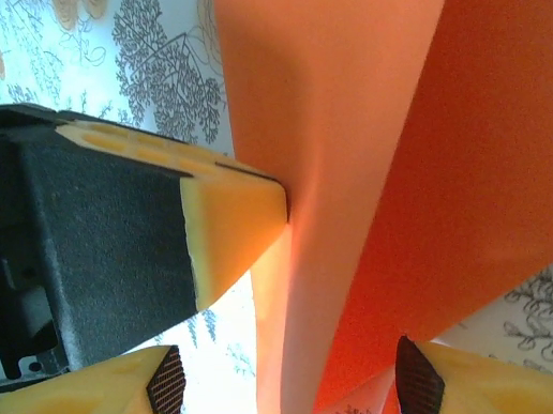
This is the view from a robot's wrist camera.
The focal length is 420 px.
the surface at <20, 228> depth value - 0.094 m
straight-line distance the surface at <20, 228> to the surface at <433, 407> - 0.093 m
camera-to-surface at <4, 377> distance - 0.103 m
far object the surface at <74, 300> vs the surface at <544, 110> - the surface at <74, 300>
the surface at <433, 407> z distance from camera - 0.075 m
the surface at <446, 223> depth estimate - 0.091 m
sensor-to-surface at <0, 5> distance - 0.314 m
